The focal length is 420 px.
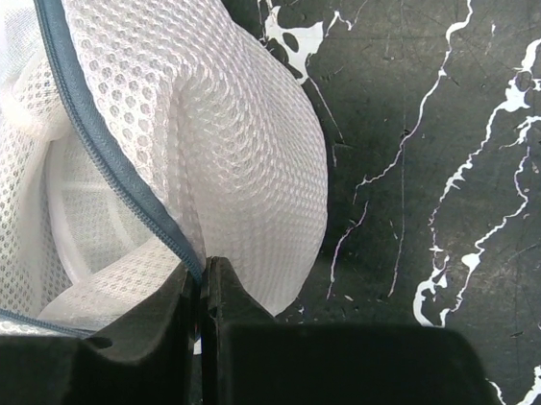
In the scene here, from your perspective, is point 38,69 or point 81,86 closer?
point 81,86

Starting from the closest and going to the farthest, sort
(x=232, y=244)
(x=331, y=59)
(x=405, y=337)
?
(x=405, y=337)
(x=232, y=244)
(x=331, y=59)

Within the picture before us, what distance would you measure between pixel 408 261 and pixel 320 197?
0.188ft

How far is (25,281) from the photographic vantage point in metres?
0.165

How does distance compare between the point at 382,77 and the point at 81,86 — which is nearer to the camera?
the point at 81,86

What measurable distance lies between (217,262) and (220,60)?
6.3cm

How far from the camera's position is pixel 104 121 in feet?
0.332

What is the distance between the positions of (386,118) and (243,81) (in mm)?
80

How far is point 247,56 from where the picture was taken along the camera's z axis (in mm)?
143

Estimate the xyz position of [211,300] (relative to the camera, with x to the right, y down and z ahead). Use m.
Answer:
(-0.015, 0.025, 0.102)

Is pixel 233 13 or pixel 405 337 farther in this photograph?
pixel 233 13

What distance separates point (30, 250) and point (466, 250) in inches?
7.51

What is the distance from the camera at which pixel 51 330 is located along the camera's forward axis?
5.40 inches

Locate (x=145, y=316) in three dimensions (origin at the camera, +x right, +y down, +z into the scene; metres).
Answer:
(-0.028, 0.025, 0.089)

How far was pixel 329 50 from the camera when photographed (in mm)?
188

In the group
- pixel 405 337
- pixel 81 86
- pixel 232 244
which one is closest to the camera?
pixel 405 337

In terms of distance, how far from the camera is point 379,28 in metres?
0.181

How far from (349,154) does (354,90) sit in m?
0.028

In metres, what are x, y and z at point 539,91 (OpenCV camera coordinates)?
(0.103, -0.043, 0.173)

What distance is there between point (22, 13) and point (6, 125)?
71 mm

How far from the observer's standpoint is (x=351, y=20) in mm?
183

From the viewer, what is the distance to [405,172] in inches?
7.55

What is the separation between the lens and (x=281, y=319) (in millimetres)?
223
